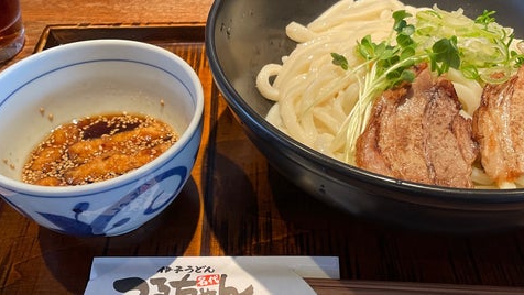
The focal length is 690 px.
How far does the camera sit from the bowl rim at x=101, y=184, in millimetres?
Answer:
311 mm or so.
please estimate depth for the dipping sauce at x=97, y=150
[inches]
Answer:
It's roughly 15.0 in from the lens.
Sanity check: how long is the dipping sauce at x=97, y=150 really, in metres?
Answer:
About 0.086 m.
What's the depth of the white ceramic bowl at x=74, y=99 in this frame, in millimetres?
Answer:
Roughly 405 mm from the viewpoint.
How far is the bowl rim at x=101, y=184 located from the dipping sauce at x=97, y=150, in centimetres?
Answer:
Just about 7.5 cm.
